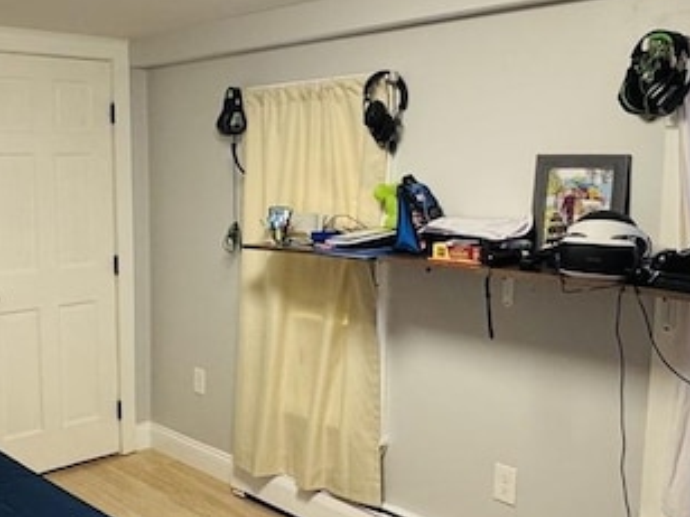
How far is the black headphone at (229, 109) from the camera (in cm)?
349.4
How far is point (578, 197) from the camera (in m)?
2.387
